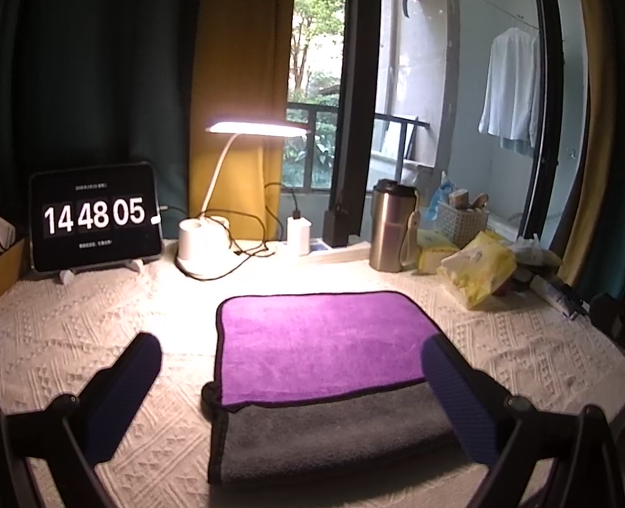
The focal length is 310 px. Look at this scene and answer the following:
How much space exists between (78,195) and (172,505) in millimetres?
503

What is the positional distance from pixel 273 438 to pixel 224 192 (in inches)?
17.08

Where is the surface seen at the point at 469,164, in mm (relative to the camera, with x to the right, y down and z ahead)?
(1336, -743, 2328)

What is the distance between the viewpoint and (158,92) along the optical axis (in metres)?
0.45

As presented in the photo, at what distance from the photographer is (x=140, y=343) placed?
0.09 meters

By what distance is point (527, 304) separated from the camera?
492mm

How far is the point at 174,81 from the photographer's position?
1.480 ft

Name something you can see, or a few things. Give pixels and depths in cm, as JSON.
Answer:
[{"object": "desk lamp", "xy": [209, 225], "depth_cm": 53.4}, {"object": "counter", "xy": [87, 327], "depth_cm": 32.3}, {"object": "tablet clock", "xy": [95, 217], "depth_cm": 44.8}, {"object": "towel", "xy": [322, 378], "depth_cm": 32.1}, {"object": "steel tumbler", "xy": [391, 225], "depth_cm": 55.3}]

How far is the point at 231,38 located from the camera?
0.42 metres

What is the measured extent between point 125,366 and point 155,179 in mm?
530

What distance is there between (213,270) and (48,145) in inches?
16.49

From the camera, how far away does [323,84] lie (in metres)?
2.09

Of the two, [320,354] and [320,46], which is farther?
[320,46]

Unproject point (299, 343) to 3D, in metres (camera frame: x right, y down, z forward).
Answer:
(-0.015, 0.109, 0.371)

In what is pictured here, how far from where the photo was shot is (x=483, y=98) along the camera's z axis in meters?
2.07

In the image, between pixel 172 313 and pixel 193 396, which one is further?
pixel 172 313

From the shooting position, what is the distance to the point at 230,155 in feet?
1.69

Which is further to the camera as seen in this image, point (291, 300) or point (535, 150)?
point (535, 150)
